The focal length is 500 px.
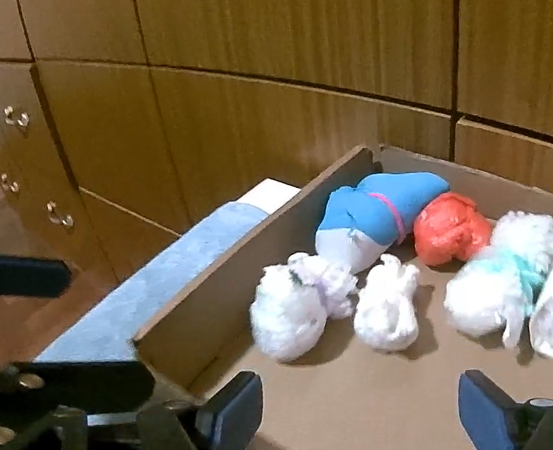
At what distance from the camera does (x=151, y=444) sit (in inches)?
3.03

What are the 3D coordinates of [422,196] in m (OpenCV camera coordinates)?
(0.084, -0.017, 0.278)

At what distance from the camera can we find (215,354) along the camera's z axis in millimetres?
248

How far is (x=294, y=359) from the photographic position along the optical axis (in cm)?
23.8

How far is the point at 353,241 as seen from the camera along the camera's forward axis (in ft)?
0.849

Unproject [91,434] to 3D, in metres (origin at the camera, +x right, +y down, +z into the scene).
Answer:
(-0.035, 0.037, 0.080)

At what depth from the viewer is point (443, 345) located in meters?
0.228

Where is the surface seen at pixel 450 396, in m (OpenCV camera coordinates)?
(0.078, 0.078, 0.205)

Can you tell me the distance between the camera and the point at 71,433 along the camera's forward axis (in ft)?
0.248

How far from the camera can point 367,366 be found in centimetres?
22.9

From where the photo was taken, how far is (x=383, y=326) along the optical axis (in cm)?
22.2

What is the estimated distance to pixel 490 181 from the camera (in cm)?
26.8
